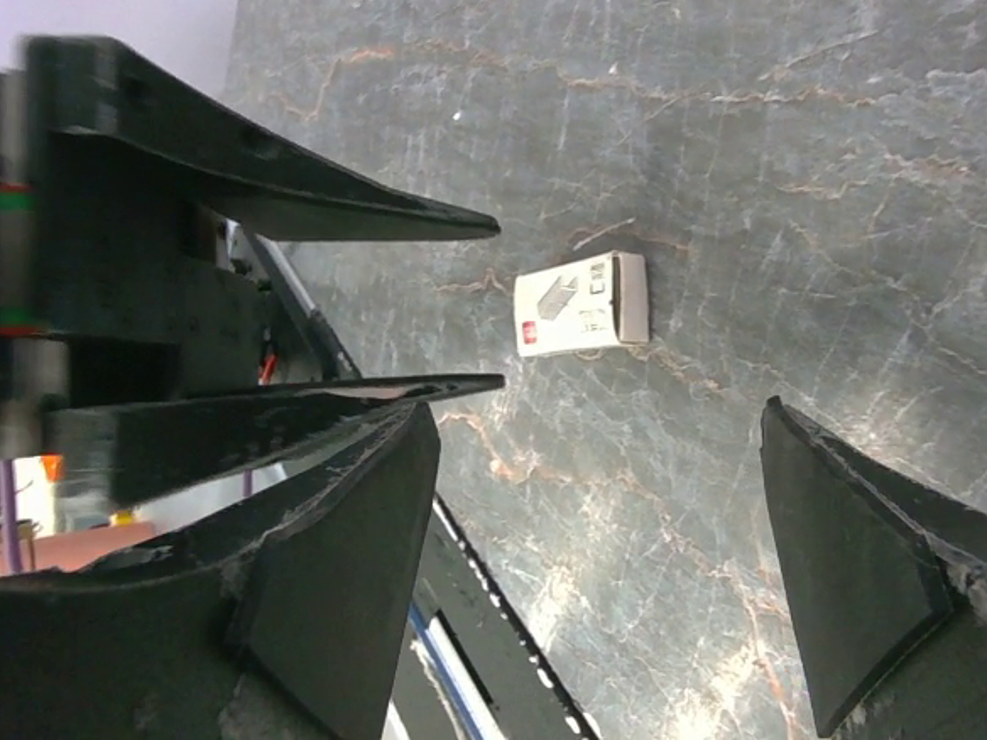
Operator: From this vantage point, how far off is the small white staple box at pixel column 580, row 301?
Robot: About 9.8 in.
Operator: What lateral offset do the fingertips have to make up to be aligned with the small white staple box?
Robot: Something like 0.3 in left.
